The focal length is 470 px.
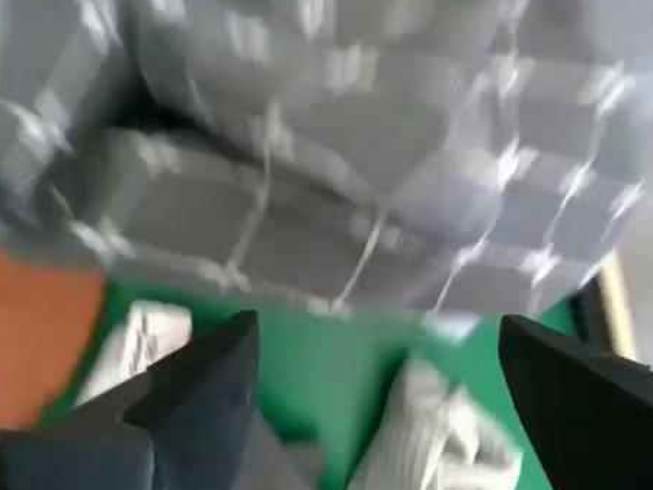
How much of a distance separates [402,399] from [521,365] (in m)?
0.23

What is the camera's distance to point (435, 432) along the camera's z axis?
28.9 cm

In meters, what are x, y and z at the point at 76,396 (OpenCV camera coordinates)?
(-0.151, 0.091, 0.285)

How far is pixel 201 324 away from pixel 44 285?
0.296ft

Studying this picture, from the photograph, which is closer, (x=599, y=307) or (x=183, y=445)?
(x=183, y=445)

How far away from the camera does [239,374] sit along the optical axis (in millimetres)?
87

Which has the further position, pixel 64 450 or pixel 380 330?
pixel 380 330

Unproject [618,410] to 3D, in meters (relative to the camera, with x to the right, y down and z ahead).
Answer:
(0.042, 0.024, 0.066)

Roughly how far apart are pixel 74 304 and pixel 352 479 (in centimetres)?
21.9

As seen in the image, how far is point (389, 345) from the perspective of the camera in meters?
0.33

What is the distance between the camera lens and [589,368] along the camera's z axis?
0.240 feet

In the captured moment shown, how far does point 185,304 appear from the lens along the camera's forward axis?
0.30m

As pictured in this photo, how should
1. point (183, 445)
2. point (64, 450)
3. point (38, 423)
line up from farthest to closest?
point (38, 423) → point (183, 445) → point (64, 450)

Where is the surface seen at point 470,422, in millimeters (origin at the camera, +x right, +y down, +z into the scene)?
(91, 112, 293)

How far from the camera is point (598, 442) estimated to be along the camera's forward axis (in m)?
0.07

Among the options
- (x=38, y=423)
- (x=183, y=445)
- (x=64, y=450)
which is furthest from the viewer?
(x=38, y=423)

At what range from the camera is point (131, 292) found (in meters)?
0.29

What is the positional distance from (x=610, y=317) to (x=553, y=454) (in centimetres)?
29.1

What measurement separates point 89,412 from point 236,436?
33 millimetres

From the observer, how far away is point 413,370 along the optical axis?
1.020 feet

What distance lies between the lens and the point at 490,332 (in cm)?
33.4

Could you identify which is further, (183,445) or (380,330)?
(380,330)
